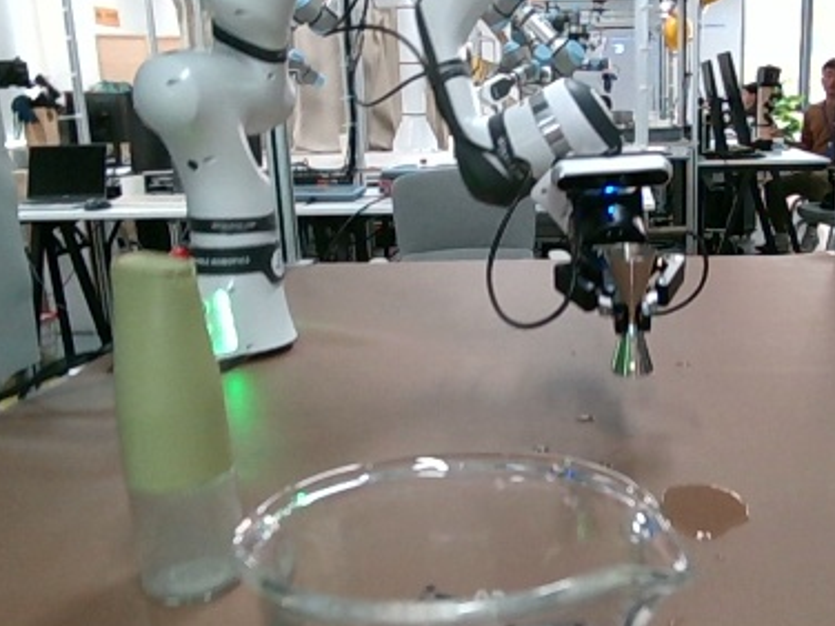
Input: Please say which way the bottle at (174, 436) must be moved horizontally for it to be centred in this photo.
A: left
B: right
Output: B
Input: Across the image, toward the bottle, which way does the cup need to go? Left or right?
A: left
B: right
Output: A
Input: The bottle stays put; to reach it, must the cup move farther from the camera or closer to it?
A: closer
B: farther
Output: B
